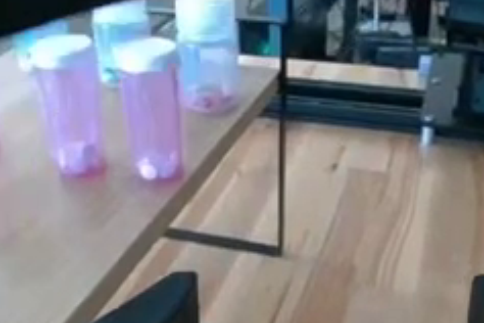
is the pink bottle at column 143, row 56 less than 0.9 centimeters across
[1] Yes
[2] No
[2]
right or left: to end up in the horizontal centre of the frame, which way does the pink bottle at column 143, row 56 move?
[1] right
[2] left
[1]
